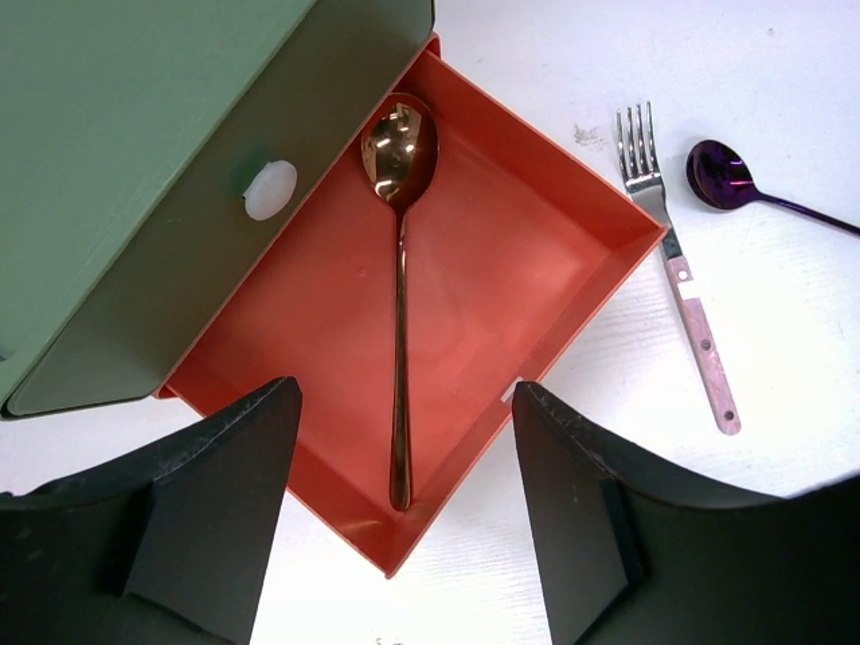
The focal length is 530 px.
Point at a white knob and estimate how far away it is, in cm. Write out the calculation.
Pixel: (270, 191)
Edge pixels: (250, 217), (290, 164)
Size in the image = √((290 - 250)² + (217 - 164)²) = 66 px
Physical size ≈ 2.1 cm
Distance = focal length × physical size / size in the image = 530 × 2.1 / 66 = 16.9 cm
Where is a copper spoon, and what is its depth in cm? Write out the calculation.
Pixel: (398, 137)
Edge pixels: (399, 93), (399, 509)
Size in the image = 509 - 93 = 416 px
Physical size ≈ 20.6 cm
Distance = focal length × physical size / size in the image = 530 × 20.6 / 416 = 26.2 cm
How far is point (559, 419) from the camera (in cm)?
10.9
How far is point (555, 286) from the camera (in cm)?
27.6
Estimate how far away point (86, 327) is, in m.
0.143
